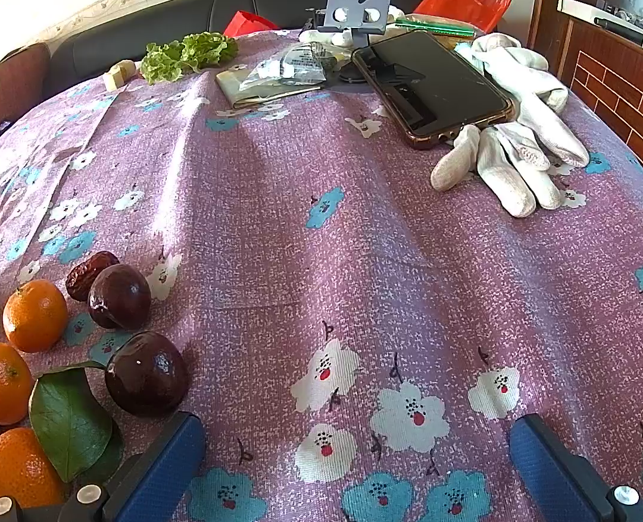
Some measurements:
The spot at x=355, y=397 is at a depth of ten centimetres.
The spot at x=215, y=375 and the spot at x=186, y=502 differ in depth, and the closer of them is the spot at x=186, y=502.
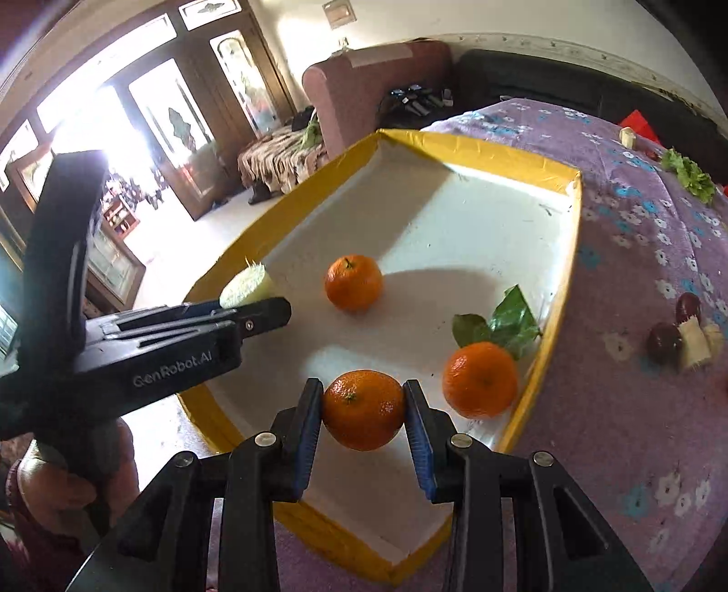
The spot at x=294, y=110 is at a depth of two hundred fifty-five centimetres.
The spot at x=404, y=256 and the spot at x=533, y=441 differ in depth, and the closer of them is the spot at x=533, y=441.
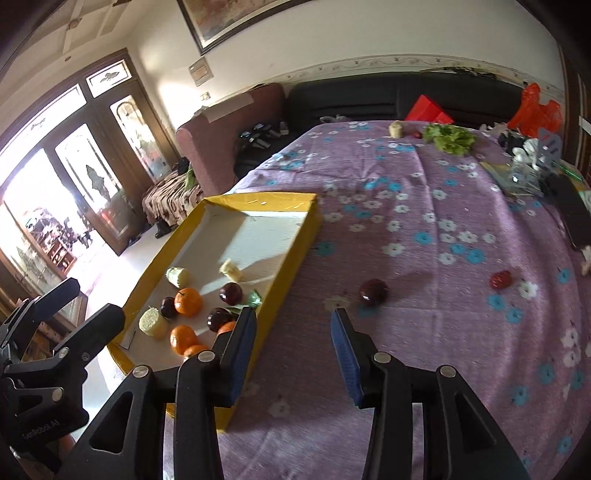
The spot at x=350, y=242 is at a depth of twenty-nine centimetres.
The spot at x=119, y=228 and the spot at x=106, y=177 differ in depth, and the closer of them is the spot at x=106, y=177.
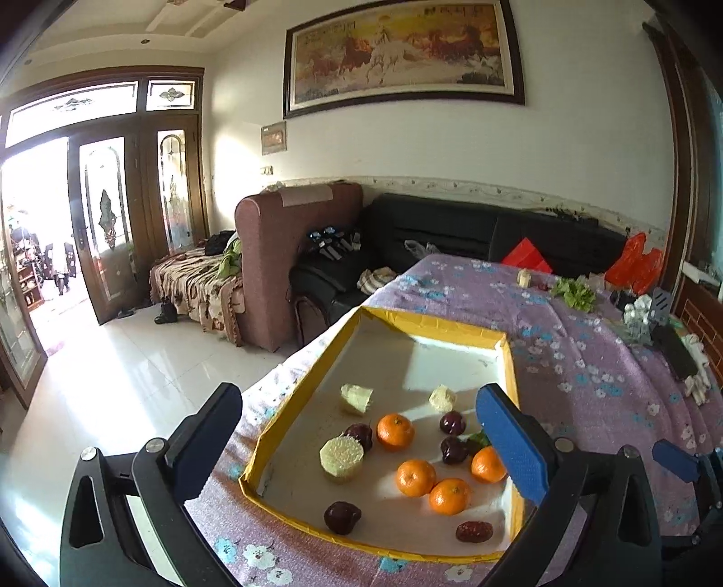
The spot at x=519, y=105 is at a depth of one hundred twenty-one centimetres.
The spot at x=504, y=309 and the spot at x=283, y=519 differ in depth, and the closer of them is the spot at x=283, y=519.
